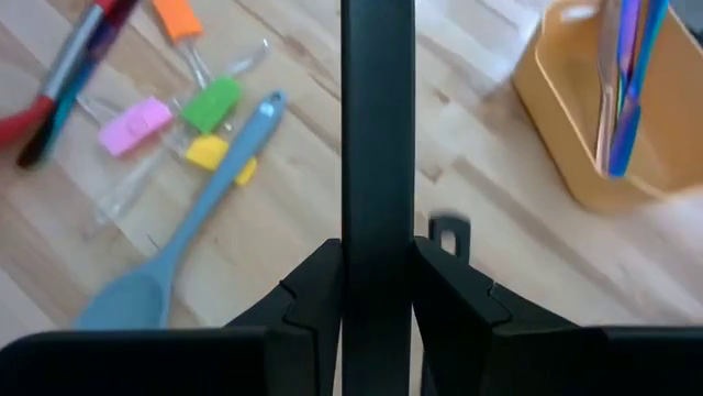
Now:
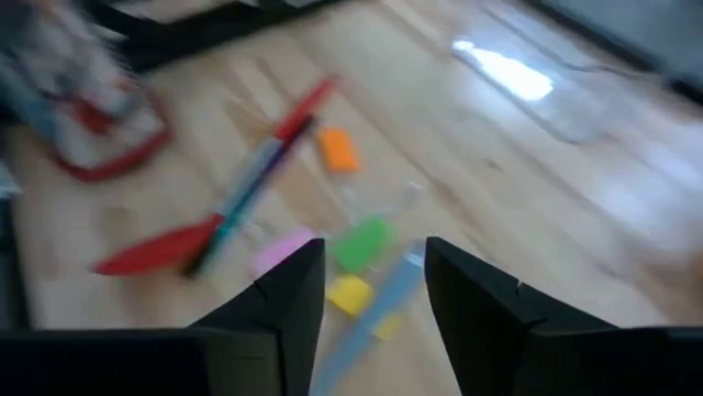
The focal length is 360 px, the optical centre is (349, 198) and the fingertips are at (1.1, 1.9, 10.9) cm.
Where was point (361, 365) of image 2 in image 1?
[224, 210]
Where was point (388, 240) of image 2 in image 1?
[241, 97]
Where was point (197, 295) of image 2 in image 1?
[40, 183]
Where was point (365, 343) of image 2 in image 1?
[225, 190]
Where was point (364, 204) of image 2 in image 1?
[212, 67]
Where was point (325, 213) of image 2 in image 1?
[172, 81]
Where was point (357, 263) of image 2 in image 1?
[211, 122]
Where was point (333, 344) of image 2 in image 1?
[195, 199]
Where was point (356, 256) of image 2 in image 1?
[209, 117]
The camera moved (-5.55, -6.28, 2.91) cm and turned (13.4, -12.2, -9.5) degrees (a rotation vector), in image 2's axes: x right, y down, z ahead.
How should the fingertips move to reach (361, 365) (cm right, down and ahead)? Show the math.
In image 1: (224, 210)
Lens distortion: small
Without the rotation = (224, 210) rotated by (-13.4, 12.2, 9.5) degrees = (296, 279)
Parallax in y = 279 - 365 = -86 px
Pixels from centre = 279 - 198 = 81 px
Depth = (focal length * move down - pixels from centre * move ahead) / parallax = (360 * (-6.28) - 81 * 2.91) / (-86) = (-2260.8 - 235.71) / (-86) = -2496.51 / (-86) = 29.0 cm
Right of the camera = (x - centre x) * depth / focal length = (361 - 349) * 29.0 / 360 = 1.0 cm
Down from the camera = (y - centre y) * depth / focal length = (365 - 198) * 29.0 / 360 = 13.5 cm
Offset = (right, down, depth) - fingertips = (1.0, 13.5, 29.0) - (1.1, 1.9, 10.9) = (-0.1, 11.6, 18.1) cm
Would closing now pinch that exact spot? no
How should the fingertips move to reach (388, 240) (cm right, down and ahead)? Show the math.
In image 1: (241, 97)
Lens distortion: small
Without the rotation = (241, 97) rotated by (-13.4, 12.2, 9.5) degrees = (333, 177)
Parallax in y = 177 - 240 = -63 px
Pixels from centre = 177 - 198 = -21 px
Depth = (focal length * move down - pixels from centre * move ahead) / parallax = (360 * (-6.28) - (-21) * 2.91) / (-63) = (-2260.8 - (-61.11)) / (-63) = -2199.69 / (-63) = 34.9 cm
Right of the camera = (x - centre x) * depth / focal length = (388 - 349) * 34.9 / 360 = 3.8 cm
Down from the camera = (y - centre y) * depth / focal length = (240 - 198) * 34.9 / 360 = 4.1 cm
Offset = (right, down, depth) - fingertips = (3.8, 4.1, 34.9) - (1.1, 1.9, 10.9) = (2.7, 2.2, 24.0) cm
Would closing now pinch that exact spot? no
